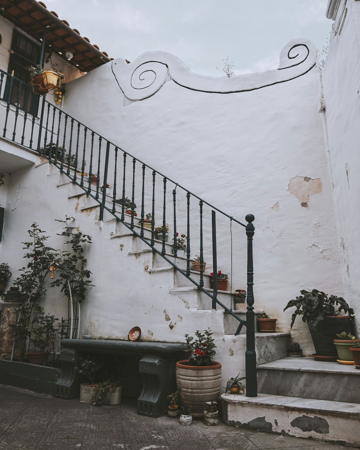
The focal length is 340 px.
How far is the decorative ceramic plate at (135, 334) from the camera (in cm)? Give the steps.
Edges: (134, 326), (134, 341)
Actual size ≈ 15.7 cm
Size in pixels = 341 - 326 = 15 px
Distance = focal length · actual size / size in pixels = 340 · 15.7 / 15 = 355.9 cm
